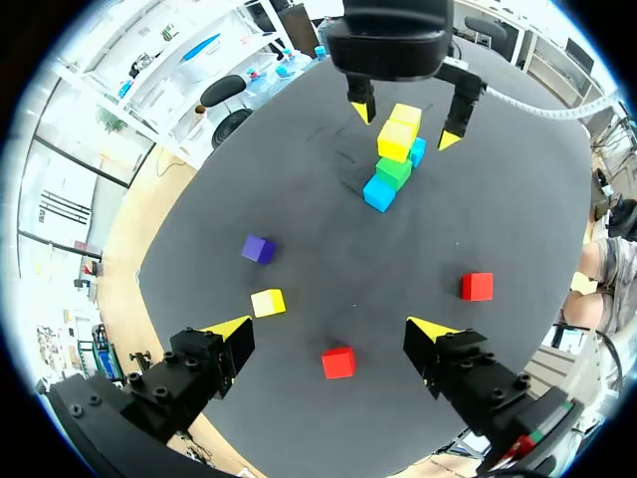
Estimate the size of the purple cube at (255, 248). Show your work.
Actual size ~ 4.3 cm
Edge pixels: (244, 245), (274, 255)
Apparent size = sqrt((274 - 244)**2 + (255 - 245)**2) = 32 px
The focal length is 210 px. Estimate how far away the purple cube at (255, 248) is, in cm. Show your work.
Distance from the camera = focal length * actual size / apparent size = 210 * 4.3 / 32 = 28.2 cm
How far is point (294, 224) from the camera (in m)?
0.29
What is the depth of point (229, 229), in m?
0.32
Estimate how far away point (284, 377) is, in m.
0.25
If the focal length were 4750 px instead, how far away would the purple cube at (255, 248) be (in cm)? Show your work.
Distance from the camera = focal length * actual size / apparent size = 4750 * 4.3 / 32 = 638.3 cm
